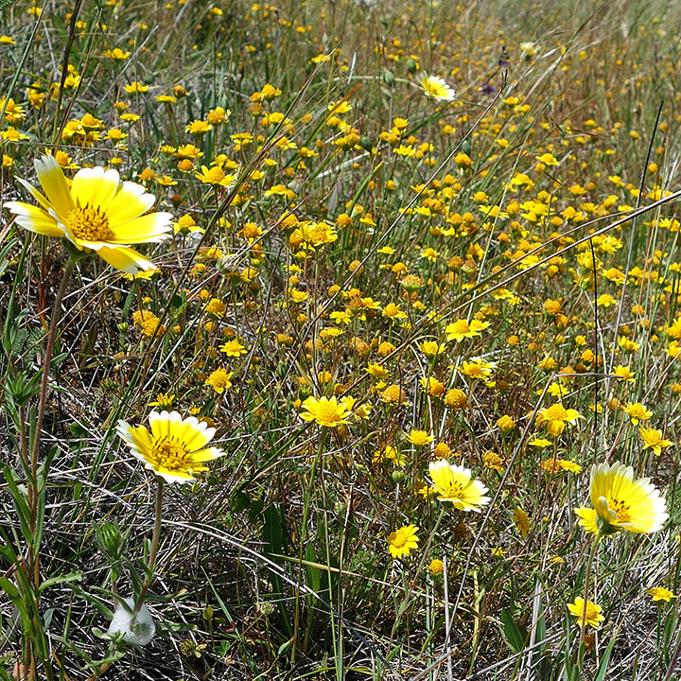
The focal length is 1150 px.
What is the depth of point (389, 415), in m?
0.47
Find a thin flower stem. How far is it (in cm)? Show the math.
Pixel: (39, 420)
Edges: (36, 587), (70, 258)
Size in the image = sqrt((70 - 36)^2 + (587 - 258)^2) = 331 px
True size: about 8.8 cm
Depth = focal length * true size / size in the image = 1150 * 8.8 / 331 = 30.6 cm
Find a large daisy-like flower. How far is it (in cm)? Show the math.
Pixel: (94, 213)
Edges: (18, 181), (164, 237)
Size in the image = sqrt((164 - 18)^2 + (237 - 181)^2) = 156 px
True size: about 4.4 cm
Depth = focal length * true size / size in the image = 1150 * 4.4 / 156 = 32.4 cm
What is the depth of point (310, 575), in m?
0.40
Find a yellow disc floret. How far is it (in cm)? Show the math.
Pixel: (89, 224)
Edges: (68, 215), (111, 233)
Size in the image = sqrt((111 - 68)^2 + (233 - 215)^2) = 47 px
True size: about 1.3 cm
Depth = focal length * true size / size in the image = 1150 * 1.3 / 47 = 31.8 cm
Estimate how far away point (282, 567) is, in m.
0.41
